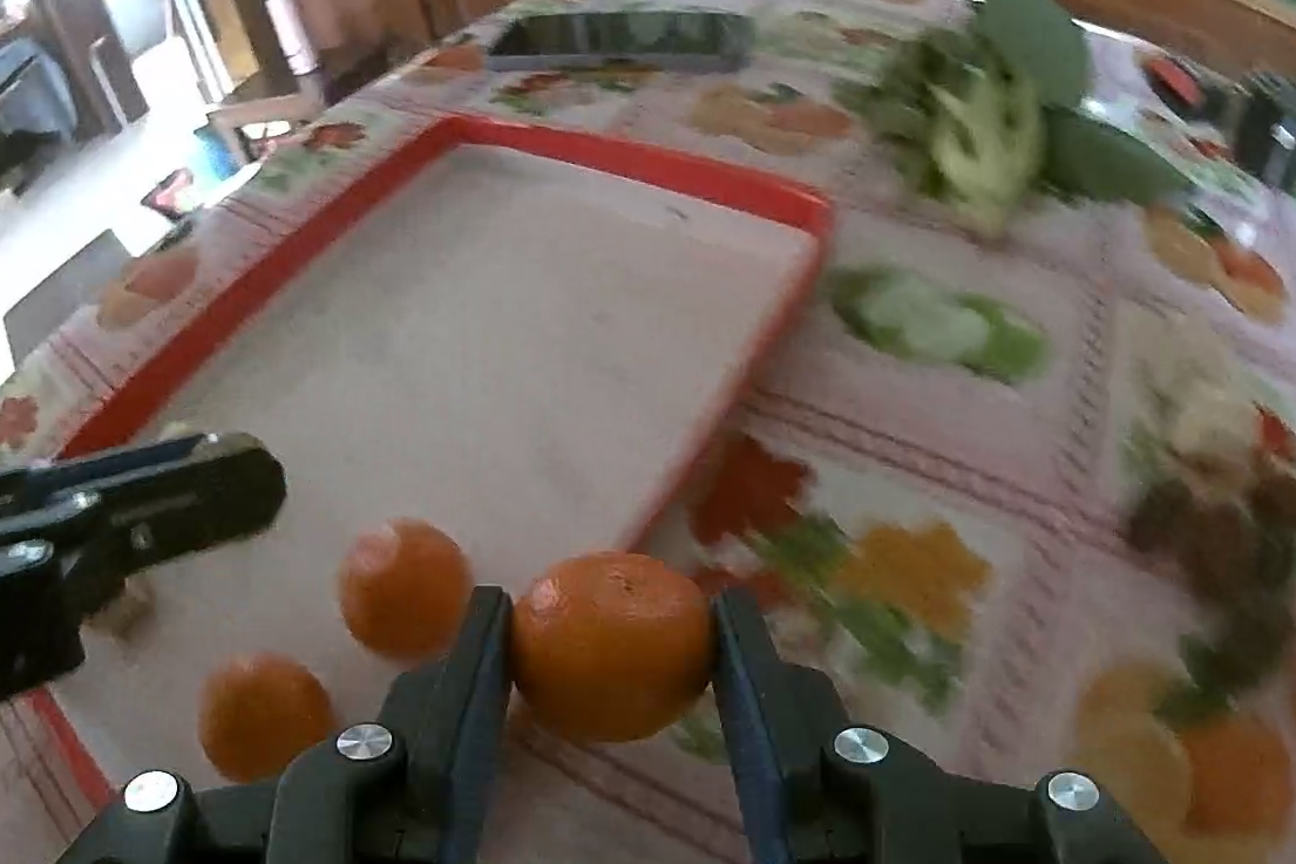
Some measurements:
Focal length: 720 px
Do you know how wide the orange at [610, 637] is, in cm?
~3.1cm
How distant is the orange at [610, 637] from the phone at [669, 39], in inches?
~15.9in
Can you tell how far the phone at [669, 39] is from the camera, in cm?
~40.3cm
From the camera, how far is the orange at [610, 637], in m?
~0.104m
